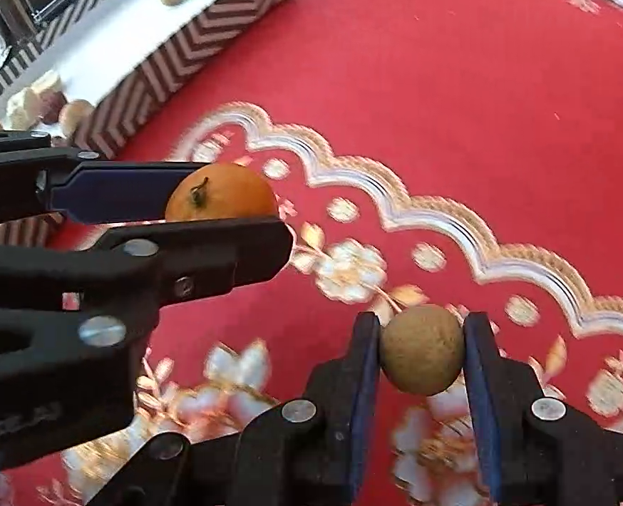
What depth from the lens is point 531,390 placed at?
8.2cm

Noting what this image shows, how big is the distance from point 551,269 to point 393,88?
0.131 meters

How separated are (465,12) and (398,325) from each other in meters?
0.243

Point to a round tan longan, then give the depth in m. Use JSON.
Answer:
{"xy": [420, 349], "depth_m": 0.105}

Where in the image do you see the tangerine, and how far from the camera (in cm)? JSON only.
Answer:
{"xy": [221, 192], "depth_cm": 12.1}

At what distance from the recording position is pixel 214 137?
242mm

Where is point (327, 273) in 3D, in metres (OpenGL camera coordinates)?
(0.007, -0.008, -0.184)

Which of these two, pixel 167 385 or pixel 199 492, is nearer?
pixel 199 492

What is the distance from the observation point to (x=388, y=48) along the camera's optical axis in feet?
0.811

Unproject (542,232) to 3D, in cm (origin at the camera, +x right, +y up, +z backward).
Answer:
(9.7, 0.8, -16.7)

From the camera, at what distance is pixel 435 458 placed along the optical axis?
5.46 inches

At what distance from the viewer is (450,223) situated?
18.0 centimetres

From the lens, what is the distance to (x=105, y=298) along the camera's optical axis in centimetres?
7.5

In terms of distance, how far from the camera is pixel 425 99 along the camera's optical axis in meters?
0.219

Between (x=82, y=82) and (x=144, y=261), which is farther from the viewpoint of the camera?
(x=82, y=82)

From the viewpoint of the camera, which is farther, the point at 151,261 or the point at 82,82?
the point at 82,82

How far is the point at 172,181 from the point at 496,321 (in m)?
0.126

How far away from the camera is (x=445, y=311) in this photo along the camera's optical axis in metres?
0.111

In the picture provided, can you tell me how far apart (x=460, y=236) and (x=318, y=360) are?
0.256ft
